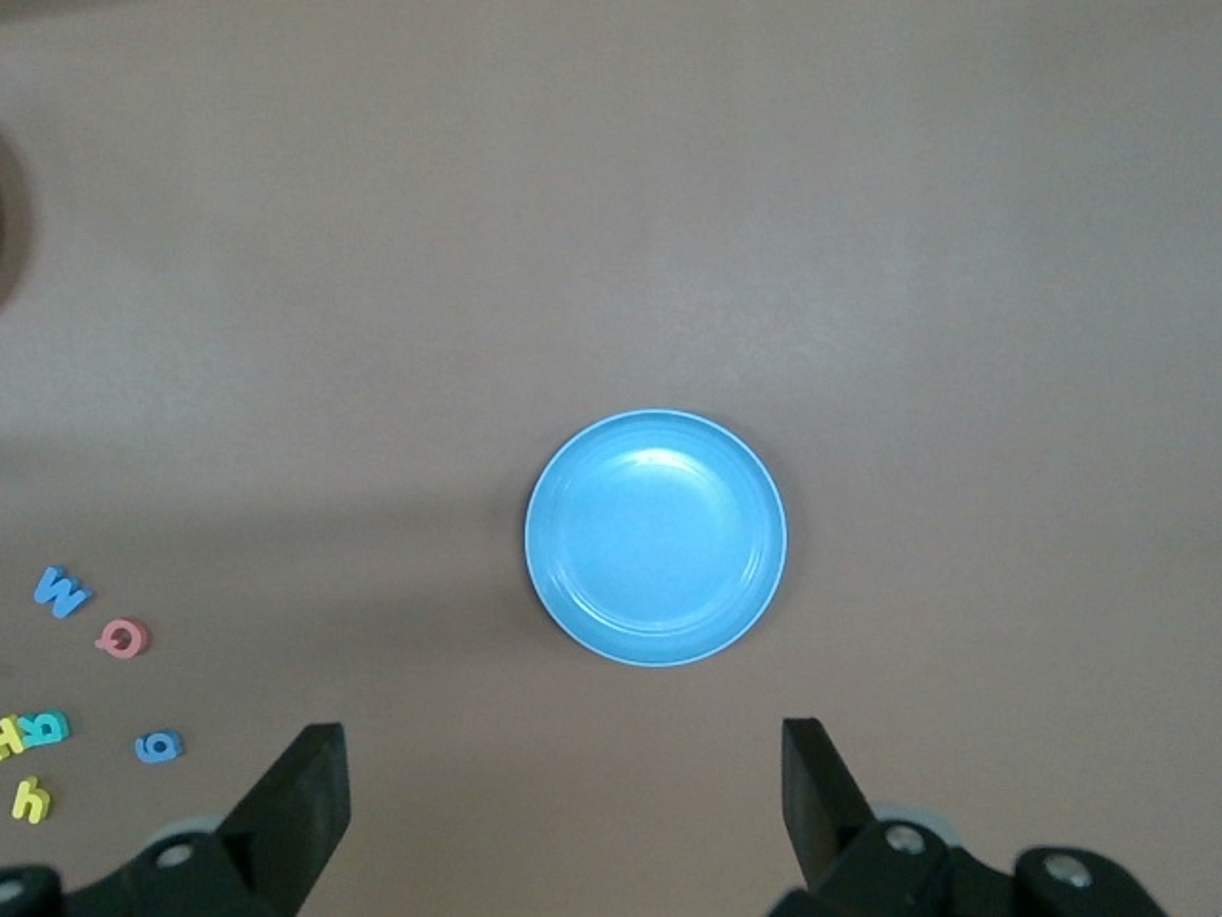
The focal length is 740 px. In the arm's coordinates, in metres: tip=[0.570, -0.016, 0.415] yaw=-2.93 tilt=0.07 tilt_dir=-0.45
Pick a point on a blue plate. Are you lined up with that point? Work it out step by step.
Blue plate: pixel (655, 516)
Where the gripper would land: (626, 500)
Gap right in the image ≈ 0.022 m
Gap up in the image ≈ -0.013 m
Image right, in the arm's axes = (cos(yaw), sin(yaw)) = (cos(-2.93), sin(-2.93)) = (-0.978, -0.210)
Image up, in the arm's axes = (-sin(yaw), cos(yaw)) = (0.210, -0.978)
Move = gap right · image right + gap up · image up = 0.022 · (-0.978, -0.210) + (-0.013) · (0.210, -0.978) = (-0.024, 0.008) m
Target = tip + move = (0.570, -0.016) + (-0.024, 0.008) = (0.546, -0.008) m
Length of the move = √((-0.024)² + 0.008²) = 0.025 m
Lined up (within 0.02 m)? 0.025 ≥ 0.02, so no
